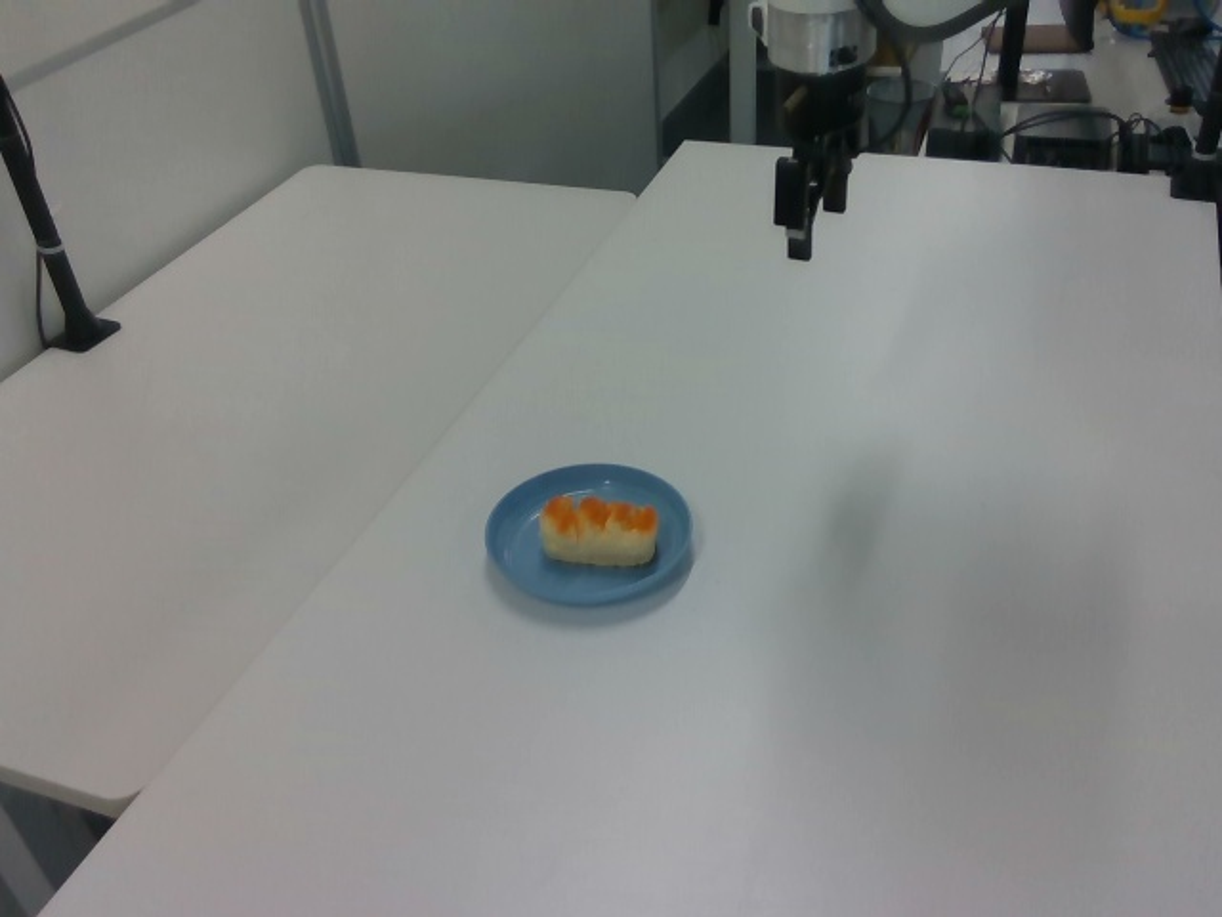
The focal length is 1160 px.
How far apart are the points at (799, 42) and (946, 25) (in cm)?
14.6
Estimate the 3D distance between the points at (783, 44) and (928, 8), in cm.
16.2
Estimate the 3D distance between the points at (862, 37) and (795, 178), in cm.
12.1
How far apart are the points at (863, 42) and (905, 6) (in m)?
0.133
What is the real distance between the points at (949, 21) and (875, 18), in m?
0.053
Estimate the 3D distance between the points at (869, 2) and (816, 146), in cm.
17.6
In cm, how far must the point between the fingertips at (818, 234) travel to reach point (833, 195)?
4.6
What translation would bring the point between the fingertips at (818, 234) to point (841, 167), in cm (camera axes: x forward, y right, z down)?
-1.4, 1.8, -5.9
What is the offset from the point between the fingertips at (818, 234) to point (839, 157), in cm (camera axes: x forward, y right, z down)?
-2.1, 1.5, -6.5
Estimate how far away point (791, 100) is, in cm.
97.3
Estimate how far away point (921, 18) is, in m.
0.808
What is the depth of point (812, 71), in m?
0.941
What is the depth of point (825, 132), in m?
0.979
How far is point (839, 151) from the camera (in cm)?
103.5
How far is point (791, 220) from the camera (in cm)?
100.2
